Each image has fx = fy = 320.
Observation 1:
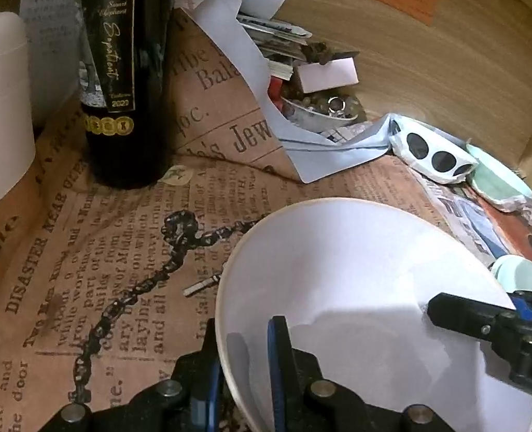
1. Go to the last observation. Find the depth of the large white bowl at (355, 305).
17.2 cm
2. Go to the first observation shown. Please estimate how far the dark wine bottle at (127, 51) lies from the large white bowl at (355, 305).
21.0 cm
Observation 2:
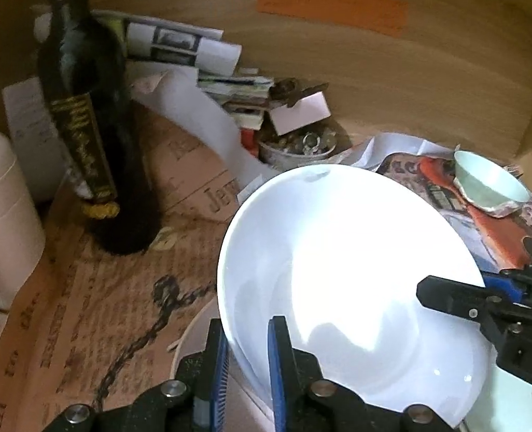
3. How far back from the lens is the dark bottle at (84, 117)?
19.7 cm
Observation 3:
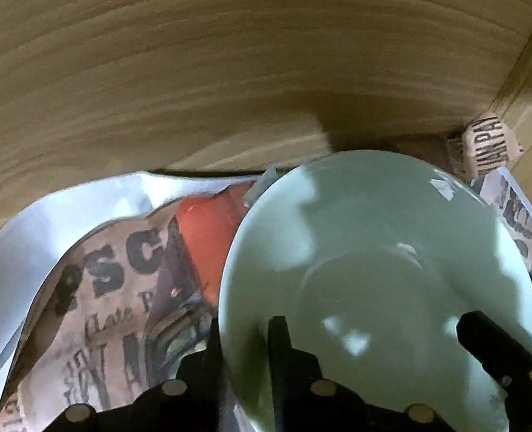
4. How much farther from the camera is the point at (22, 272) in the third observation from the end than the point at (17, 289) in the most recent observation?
3.5 cm
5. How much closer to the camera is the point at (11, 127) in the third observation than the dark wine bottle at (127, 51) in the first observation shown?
8.0 cm
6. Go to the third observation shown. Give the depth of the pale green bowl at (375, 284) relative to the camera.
15.3 cm
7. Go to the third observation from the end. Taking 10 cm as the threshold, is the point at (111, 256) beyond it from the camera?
yes
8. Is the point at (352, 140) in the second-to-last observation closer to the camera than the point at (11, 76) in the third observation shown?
no
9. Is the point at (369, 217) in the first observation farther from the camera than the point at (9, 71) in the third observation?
yes
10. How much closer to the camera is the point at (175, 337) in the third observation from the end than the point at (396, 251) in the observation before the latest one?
4.3 cm
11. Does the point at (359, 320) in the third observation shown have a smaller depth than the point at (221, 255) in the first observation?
yes
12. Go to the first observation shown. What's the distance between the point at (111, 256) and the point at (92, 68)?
12.6 cm
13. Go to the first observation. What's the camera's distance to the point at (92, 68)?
17.3 cm
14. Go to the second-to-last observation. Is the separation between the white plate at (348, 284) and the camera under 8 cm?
no
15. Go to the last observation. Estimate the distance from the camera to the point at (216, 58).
10.9 cm
